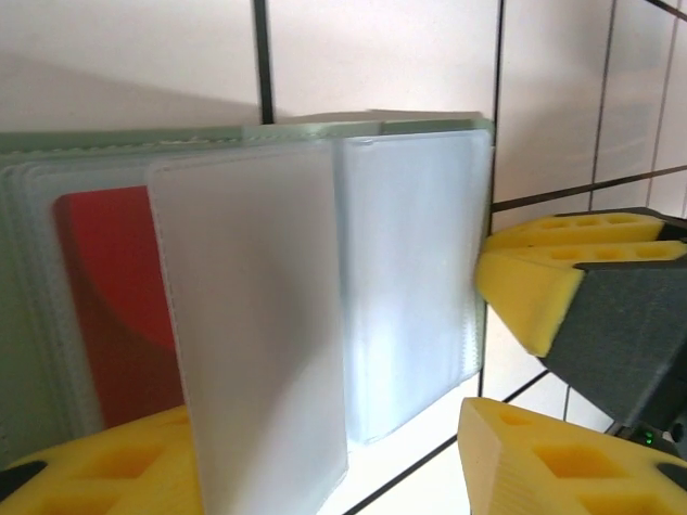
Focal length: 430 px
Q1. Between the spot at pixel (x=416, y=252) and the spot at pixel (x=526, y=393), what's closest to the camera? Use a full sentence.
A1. The spot at pixel (x=416, y=252) and the spot at pixel (x=526, y=393) differ in depth, and the closer of them is the spot at pixel (x=416, y=252).

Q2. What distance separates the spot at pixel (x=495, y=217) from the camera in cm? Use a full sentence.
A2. The estimated depth of the spot at pixel (x=495, y=217) from the camera is 17.6 cm.

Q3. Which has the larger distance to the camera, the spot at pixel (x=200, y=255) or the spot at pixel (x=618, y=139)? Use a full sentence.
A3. For the spot at pixel (x=200, y=255) versus the spot at pixel (x=618, y=139), the deeper object is the spot at pixel (x=618, y=139).

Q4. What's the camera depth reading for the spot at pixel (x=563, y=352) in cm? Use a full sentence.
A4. The range from the camera to the spot at pixel (x=563, y=352) is 14.0 cm.

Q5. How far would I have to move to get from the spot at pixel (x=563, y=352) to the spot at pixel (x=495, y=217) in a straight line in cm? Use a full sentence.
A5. The spot at pixel (x=495, y=217) lies at a distance from the spot at pixel (x=563, y=352) of about 6.1 cm.

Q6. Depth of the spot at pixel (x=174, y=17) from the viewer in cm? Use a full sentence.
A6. From the lens, the spot at pixel (x=174, y=17) is about 8.6 cm away.

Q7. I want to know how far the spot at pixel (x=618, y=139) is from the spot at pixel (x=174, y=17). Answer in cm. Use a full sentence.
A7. The segment joining the spot at pixel (x=618, y=139) and the spot at pixel (x=174, y=17) has a length of 24.9 cm.

